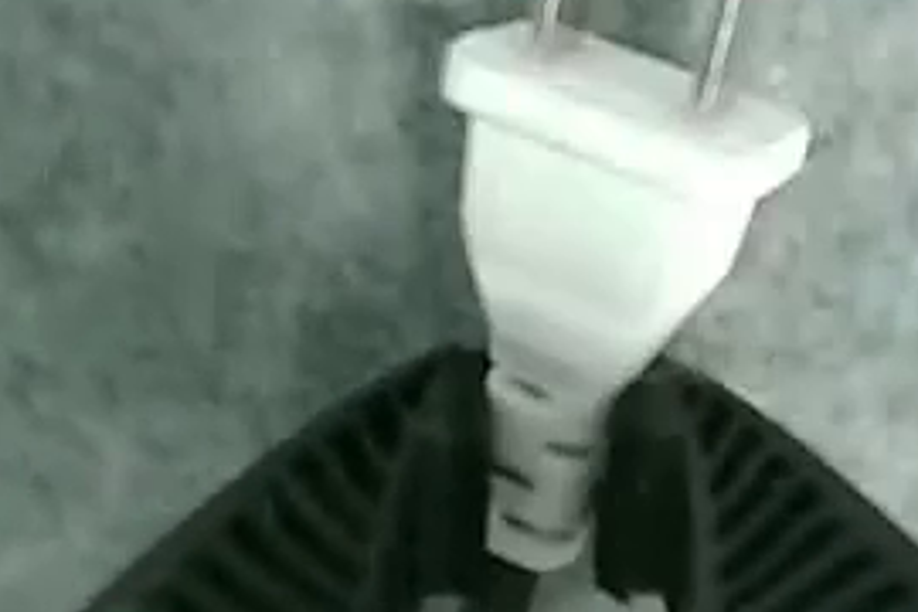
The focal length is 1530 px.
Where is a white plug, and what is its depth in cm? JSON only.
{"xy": [620, 171], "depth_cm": 9.8}
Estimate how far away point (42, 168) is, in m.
0.12
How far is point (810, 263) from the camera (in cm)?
11.3
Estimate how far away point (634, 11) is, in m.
0.11
